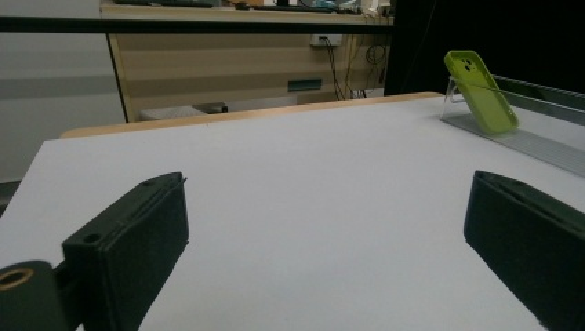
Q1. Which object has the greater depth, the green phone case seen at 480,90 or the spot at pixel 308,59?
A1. the spot at pixel 308,59

